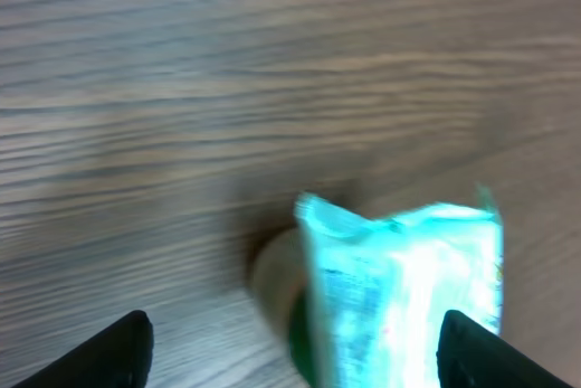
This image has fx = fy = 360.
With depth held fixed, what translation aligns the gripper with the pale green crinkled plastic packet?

37 millimeters right and 3 millimeters up to line up with the pale green crinkled plastic packet.

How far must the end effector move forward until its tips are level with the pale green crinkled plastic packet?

About 24 millimeters, forward only.

